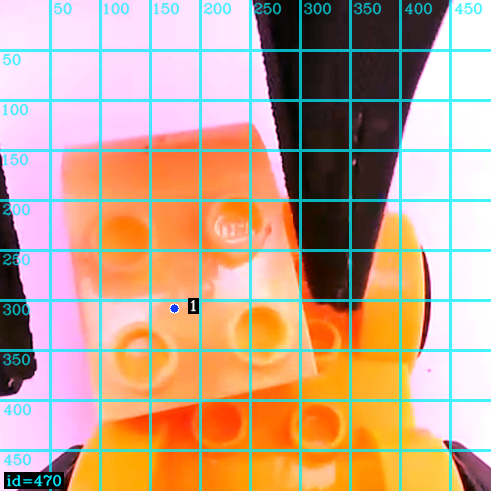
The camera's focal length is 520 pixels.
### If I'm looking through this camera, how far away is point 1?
~7.6 cm

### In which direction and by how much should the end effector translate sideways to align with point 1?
left 1.3 cm

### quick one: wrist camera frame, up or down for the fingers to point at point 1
up

